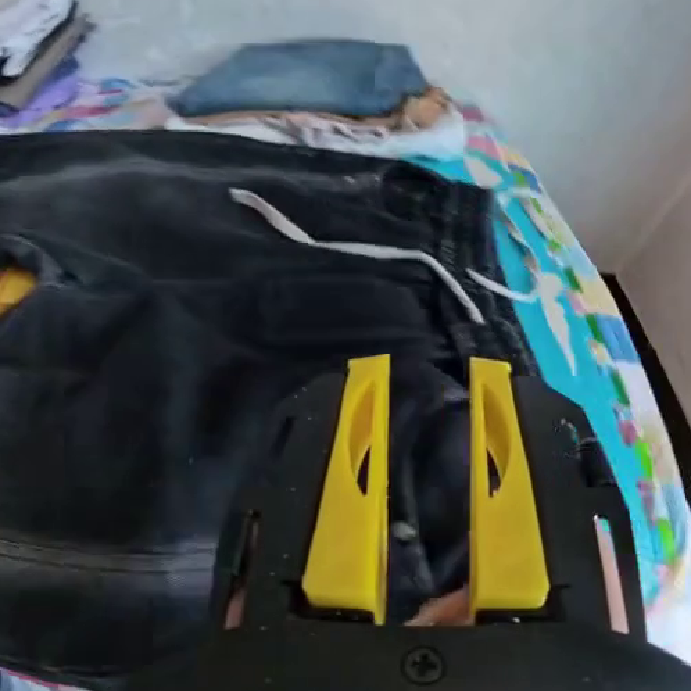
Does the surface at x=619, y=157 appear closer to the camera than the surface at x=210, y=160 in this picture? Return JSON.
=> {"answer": false}
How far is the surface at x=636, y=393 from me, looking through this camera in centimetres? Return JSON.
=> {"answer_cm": 47.6}
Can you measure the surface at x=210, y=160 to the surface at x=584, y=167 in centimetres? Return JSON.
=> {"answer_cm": 145.7}
